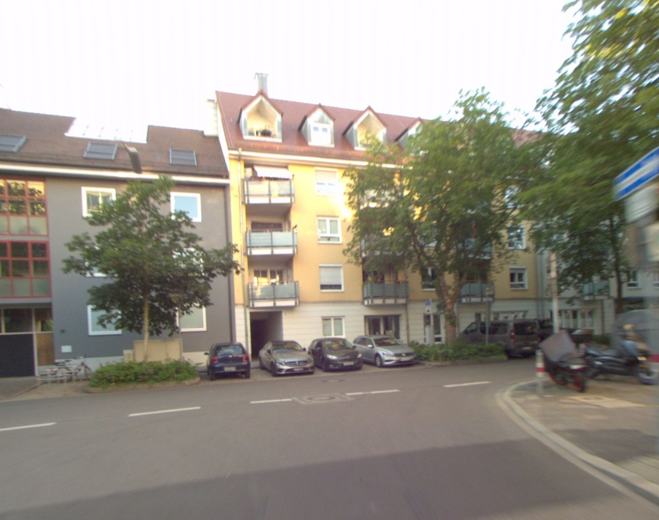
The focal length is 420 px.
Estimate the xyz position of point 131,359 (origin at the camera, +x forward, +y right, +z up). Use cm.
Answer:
(1784, -861, -432)

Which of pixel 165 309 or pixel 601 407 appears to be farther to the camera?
pixel 165 309

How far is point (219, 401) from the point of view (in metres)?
10.8

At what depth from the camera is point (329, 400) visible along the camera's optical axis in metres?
9.86

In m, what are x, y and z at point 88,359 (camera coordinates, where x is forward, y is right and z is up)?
(20.07, -11.82, -4.87)

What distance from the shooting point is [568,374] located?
30.3 ft

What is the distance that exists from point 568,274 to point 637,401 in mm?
20812

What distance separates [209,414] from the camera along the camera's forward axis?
8.97 m

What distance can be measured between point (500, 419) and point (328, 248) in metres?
17.8

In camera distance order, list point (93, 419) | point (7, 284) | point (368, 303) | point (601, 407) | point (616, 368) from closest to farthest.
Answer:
1. point (601, 407)
2. point (93, 419)
3. point (616, 368)
4. point (7, 284)
5. point (368, 303)

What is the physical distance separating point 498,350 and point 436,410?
13.5 metres

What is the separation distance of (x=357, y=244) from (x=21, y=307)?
17.3 metres

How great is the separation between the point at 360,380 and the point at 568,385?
22.8ft

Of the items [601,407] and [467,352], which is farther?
[467,352]

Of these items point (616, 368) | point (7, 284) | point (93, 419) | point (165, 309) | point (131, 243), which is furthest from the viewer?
point (7, 284)

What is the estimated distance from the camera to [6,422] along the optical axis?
9.43 metres

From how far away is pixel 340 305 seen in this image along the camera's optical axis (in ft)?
81.1

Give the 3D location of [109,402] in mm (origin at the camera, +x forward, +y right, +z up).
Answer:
(11744, -6442, -4141)

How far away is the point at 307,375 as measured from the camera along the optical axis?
18.0 meters

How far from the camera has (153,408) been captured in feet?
33.8

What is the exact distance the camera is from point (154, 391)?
48.3ft

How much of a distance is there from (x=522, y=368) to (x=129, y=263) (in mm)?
15124

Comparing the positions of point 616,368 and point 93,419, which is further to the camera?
point 616,368
